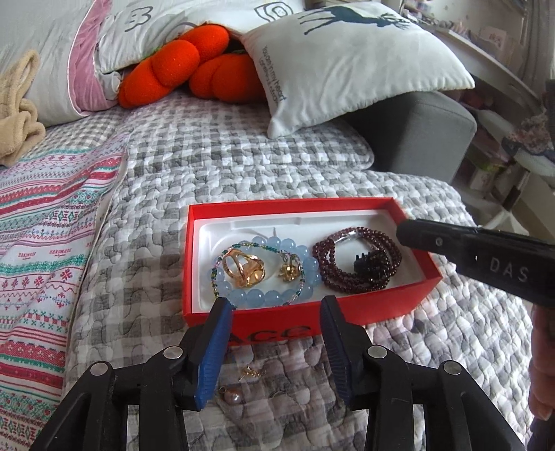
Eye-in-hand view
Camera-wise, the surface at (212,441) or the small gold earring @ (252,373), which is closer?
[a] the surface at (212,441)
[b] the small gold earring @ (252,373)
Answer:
a
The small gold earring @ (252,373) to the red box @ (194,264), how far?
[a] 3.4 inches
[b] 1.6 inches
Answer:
a
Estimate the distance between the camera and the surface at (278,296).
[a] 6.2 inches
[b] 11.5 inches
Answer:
a
